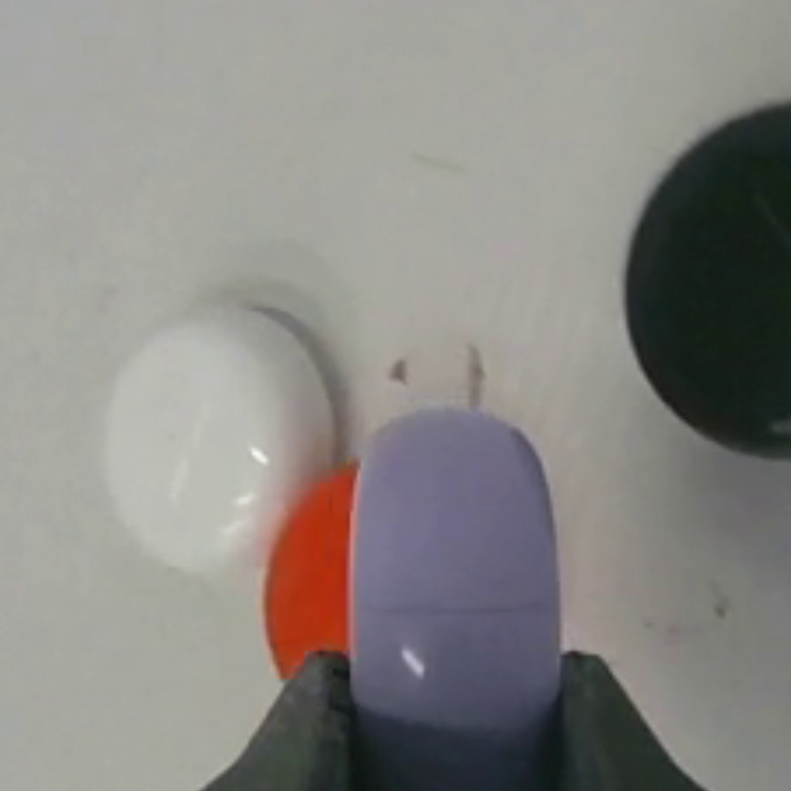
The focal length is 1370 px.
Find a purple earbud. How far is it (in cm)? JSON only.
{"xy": [453, 544], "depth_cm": 12.3}
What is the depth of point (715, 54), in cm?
20.6
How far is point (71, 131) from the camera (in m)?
0.286
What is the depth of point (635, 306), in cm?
19.3
